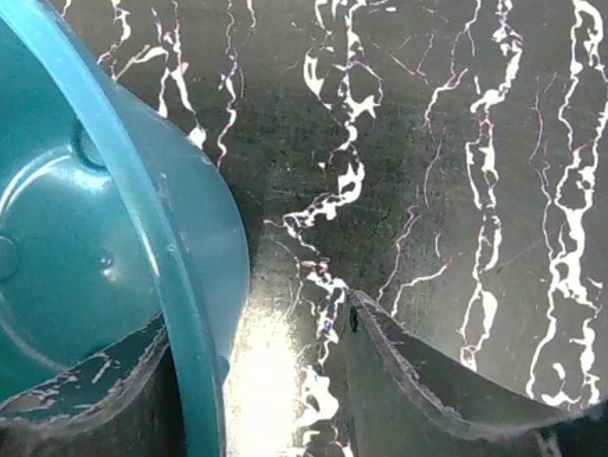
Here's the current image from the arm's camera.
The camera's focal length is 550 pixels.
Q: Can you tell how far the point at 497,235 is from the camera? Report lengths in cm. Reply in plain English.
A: Maybe 36.7 cm.
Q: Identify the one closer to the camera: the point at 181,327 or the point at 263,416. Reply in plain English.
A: The point at 181,327 is nearer the lens.
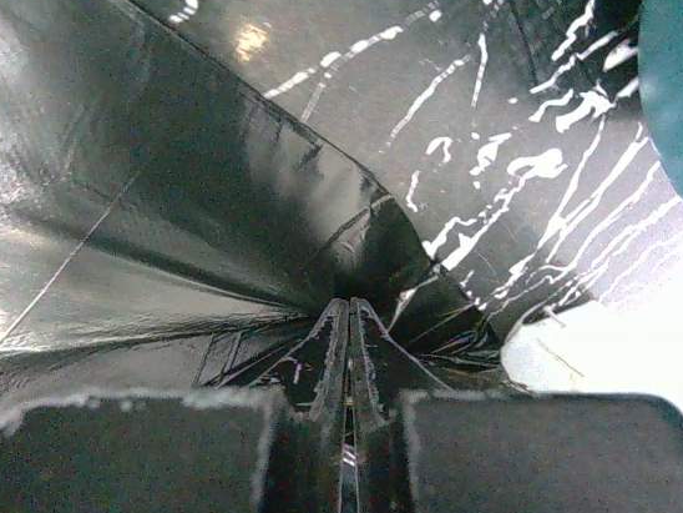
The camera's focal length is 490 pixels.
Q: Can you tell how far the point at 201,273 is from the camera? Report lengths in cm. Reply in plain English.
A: Maybe 13.4 cm.
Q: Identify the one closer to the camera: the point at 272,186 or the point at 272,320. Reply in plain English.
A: The point at 272,186 is nearer the lens.
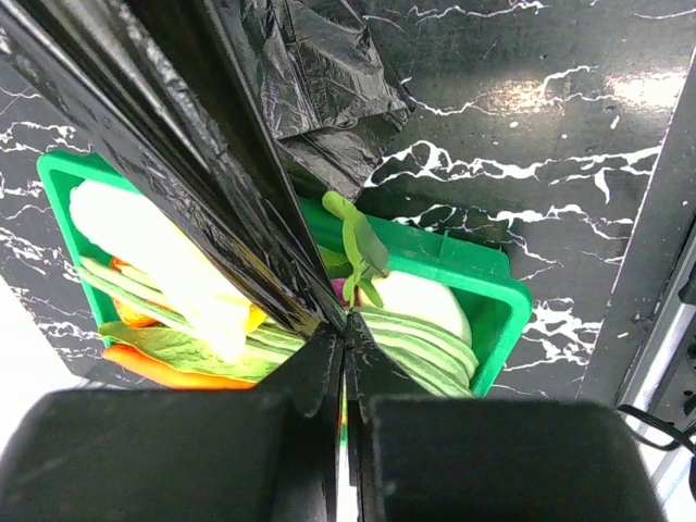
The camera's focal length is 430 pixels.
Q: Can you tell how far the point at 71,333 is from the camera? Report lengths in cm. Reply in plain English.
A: Maybe 59.7 cm.
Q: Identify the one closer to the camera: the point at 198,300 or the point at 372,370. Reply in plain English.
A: The point at 372,370 is nearer the lens.
